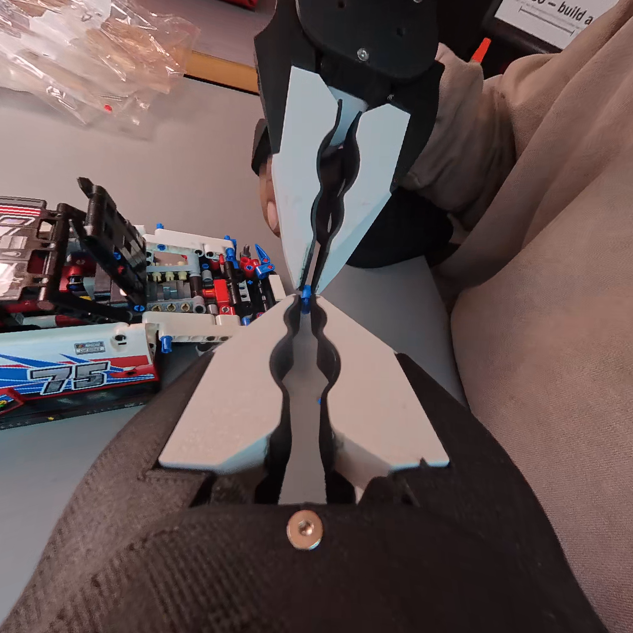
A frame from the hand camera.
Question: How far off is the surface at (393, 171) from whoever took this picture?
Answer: about 15.6 centimetres

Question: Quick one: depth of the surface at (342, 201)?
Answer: about 15.0 centimetres

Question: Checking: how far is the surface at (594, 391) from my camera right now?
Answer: about 16.6 centimetres

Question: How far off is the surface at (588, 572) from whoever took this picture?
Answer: about 15.0 centimetres

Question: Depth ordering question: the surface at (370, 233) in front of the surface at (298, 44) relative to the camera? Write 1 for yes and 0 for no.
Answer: 0

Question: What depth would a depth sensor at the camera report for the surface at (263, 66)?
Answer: about 13.9 centimetres

